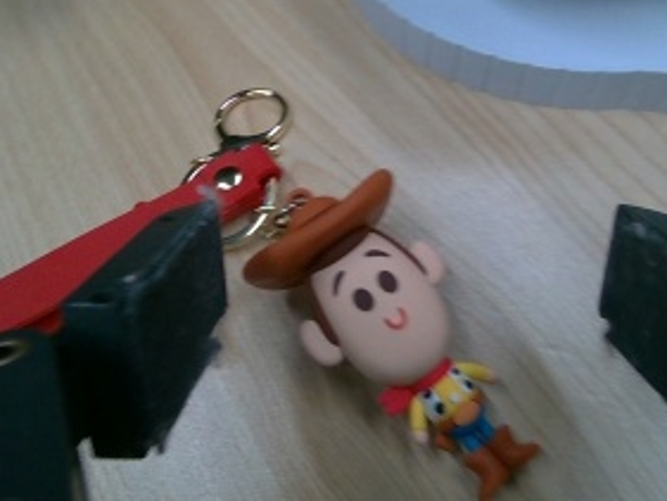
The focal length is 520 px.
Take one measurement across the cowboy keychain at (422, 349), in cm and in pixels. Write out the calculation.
Real size ≈ 8.7 cm
Edge pixels: (291, 194), (521, 466)
Size in the image = √((521 - 291)² + (466 - 194)²) = 356 px
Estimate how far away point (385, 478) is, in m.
0.111
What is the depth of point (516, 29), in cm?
15.4
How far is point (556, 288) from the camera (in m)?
0.128
